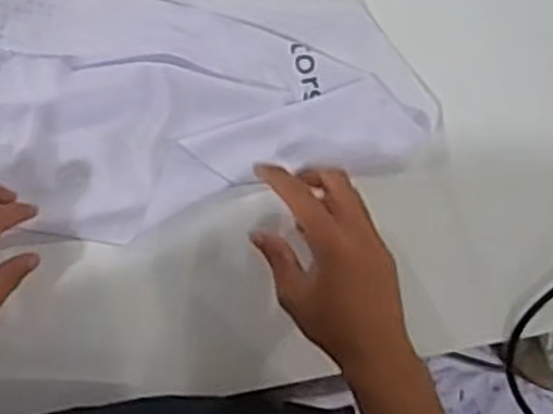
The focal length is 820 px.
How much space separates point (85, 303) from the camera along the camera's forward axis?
0.618 m

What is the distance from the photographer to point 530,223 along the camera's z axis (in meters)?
0.683

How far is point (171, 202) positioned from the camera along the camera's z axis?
24.56 inches

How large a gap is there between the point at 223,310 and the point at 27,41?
25.2 cm

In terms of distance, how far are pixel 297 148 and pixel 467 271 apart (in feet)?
0.546

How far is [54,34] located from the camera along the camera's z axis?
596mm

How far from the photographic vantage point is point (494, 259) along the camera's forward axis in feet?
2.223

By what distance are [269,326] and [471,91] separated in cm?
24.6

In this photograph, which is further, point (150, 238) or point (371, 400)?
point (150, 238)

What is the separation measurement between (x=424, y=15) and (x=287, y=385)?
0.314 meters

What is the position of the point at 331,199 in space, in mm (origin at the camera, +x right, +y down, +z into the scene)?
(37, -7, 583)

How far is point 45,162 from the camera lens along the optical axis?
60.4 cm

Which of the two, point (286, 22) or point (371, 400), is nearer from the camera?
point (371, 400)

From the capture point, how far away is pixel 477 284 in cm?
67.2

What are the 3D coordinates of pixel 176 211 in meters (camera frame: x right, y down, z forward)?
(-0.077, 0.002, 0.625)

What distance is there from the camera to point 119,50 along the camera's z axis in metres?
0.608

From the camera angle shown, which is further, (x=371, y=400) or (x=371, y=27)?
(x=371, y=27)

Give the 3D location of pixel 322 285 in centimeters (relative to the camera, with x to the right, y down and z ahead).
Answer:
(2.9, 5.1, 56.8)

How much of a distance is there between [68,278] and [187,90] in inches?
6.62

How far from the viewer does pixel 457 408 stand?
139.6cm
